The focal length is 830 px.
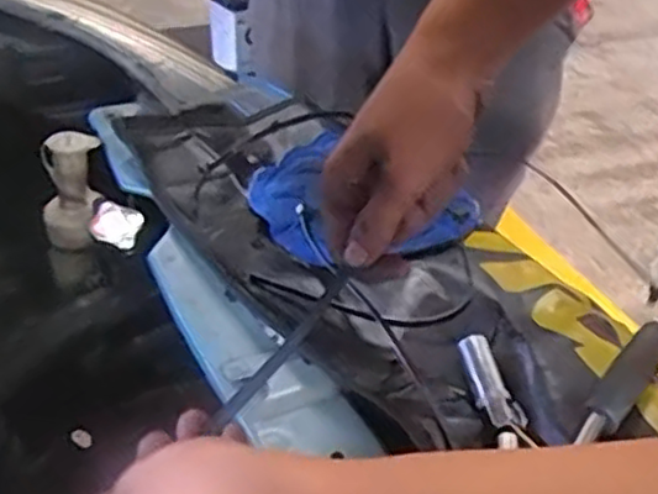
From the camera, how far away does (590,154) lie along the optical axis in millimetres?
2414

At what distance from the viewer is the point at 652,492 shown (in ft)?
0.857

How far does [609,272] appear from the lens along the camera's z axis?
185.6 centimetres

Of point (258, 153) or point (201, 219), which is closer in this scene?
point (201, 219)

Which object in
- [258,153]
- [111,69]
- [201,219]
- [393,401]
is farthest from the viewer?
[111,69]

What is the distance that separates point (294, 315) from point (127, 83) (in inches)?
18.03

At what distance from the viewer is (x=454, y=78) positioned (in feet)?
1.322

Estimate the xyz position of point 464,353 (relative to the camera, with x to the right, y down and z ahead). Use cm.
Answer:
(8.9, 6.9, 53.5)

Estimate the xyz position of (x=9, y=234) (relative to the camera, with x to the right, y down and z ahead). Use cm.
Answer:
(-34.3, -1.5, 91.2)

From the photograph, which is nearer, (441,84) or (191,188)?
(441,84)

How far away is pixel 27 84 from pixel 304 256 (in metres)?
0.423

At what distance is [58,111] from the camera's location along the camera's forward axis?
90.1 centimetres

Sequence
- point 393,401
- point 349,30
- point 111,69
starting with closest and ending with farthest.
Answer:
point 393,401, point 111,69, point 349,30

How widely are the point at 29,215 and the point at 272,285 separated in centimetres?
43.6

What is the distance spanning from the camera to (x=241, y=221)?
0.651 meters

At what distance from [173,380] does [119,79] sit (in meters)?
0.385

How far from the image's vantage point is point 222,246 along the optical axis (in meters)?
0.627

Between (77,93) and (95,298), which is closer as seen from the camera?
(95,298)

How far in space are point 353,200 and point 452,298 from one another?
174mm

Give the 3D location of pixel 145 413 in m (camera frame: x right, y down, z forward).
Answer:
(-0.141, 0.127, 0.653)

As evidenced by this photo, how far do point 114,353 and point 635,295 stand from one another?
4.671 ft

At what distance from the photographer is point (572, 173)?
236.3cm

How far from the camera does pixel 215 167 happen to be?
719 millimetres
